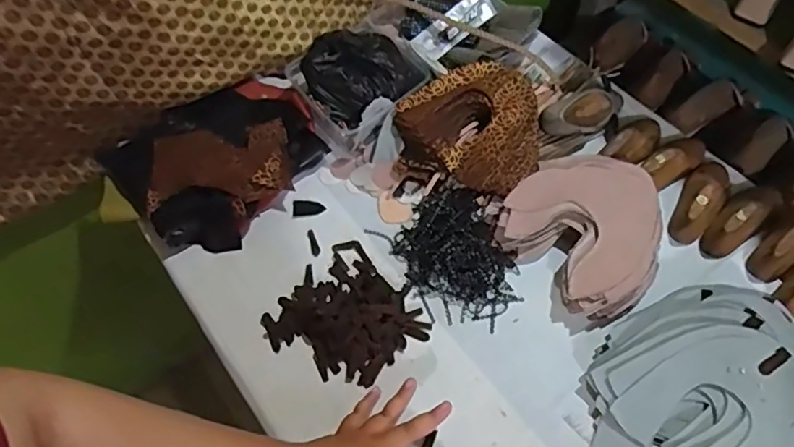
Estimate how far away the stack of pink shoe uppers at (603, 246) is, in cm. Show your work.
Endpoints: (521, 181), (642, 297)
Actual size: about 20.9 cm
Apparent size = sqrt((642 - 521)^2 + (297 - 181)^2) = 168 px
Focal length: about 560 px
Depth = focal length * actual size / apparent size = 560 * 20.9 / 168 = 69.7 cm
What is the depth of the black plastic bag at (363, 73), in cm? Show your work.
Endpoints: (313, 99), (395, 43)
Actual size: about 13.8 cm
Apparent size = sqrt((395 - 313)^2 + (99 - 43)^2) = 99 px
Depth = focal length * actual size / apparent size = 560 * 13.8 / 99 = 78.1 cm
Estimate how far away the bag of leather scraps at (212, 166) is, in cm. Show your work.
Endpoints: (137, 215), (308, 112)
Actual size: about 27.8 cm
Apparent size = sqrt((308 - 137)^2 + (215 - 112)^2) = 200 px
Depth = focal length * actual size / apparent size = 560 * 27.8 / 200 = 77.8 cm
